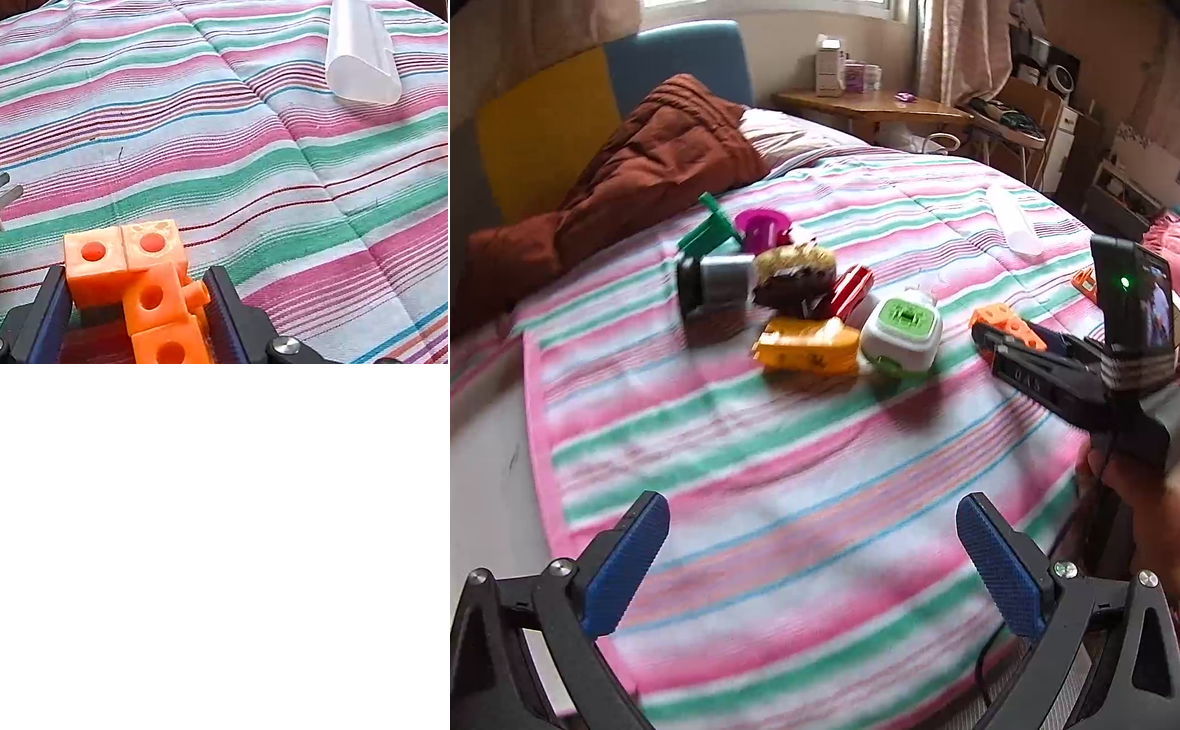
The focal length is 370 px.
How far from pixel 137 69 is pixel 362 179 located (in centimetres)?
16.5

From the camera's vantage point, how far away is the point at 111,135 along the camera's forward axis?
0.19 metres

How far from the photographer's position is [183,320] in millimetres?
98

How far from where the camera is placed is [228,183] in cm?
16.9

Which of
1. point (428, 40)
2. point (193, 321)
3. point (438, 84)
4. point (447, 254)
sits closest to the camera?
point (193, 321)

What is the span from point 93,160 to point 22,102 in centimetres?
9.0

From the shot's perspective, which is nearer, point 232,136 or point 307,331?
point 307,331

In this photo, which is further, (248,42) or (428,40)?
(428,40)

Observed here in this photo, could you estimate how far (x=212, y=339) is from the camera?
0.10 meters

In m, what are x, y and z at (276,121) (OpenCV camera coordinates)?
(0.030, -0.033, 0.203)

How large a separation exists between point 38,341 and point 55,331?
0.01 m

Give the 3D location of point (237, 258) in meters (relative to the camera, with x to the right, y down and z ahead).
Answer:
(0.006, 0.029, 0.140)

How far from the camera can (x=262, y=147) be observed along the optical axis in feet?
0.61

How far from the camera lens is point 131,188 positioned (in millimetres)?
164

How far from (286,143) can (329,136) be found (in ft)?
0.09

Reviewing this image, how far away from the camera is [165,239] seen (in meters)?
0.12

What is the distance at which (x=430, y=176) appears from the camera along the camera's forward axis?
0.18 m

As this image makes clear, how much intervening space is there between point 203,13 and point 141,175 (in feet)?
0.72

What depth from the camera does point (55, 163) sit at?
176 mm

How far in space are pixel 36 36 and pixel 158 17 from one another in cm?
11.9

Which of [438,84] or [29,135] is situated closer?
[29,135]

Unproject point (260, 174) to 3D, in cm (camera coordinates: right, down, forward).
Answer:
(1.7, -0.4, 17.3)

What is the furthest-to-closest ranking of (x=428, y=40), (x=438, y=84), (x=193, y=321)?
1. (x=428, y=40)
2. (x=438, y=84)
3. (x=193, y=321)
